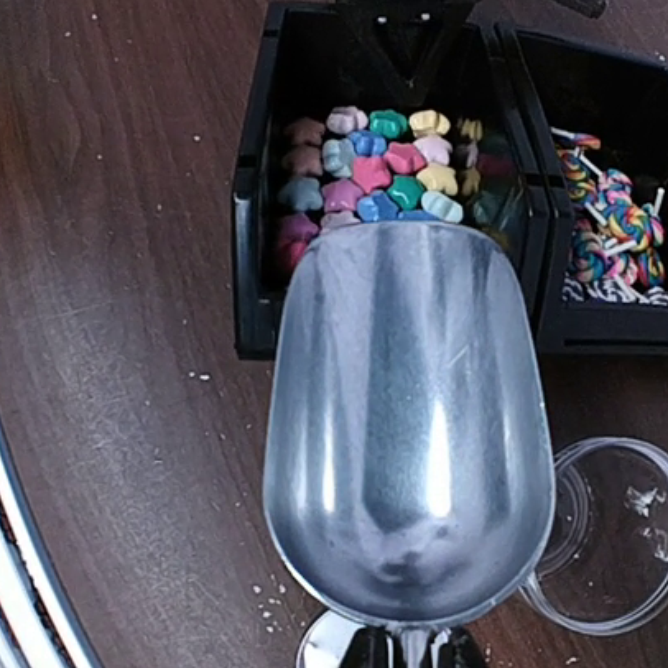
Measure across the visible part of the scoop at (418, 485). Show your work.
Real size ≈ 5.4 cm
Opposite edges: (264, 485), (553, 485)
Size in pixels = 553 − 264 = 289 px
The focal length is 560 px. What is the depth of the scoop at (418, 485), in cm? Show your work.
Depth = focal length × real size / size in pixels = 560 × 5.4 / 289 = 10.5 cm
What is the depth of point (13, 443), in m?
0.254
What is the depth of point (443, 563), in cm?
9.0
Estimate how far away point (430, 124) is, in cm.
29.4
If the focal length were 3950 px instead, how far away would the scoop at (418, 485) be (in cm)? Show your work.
Depth = focal length × real size / size in pixels = 3950 × 5.4 / 289 = 73.8 cm
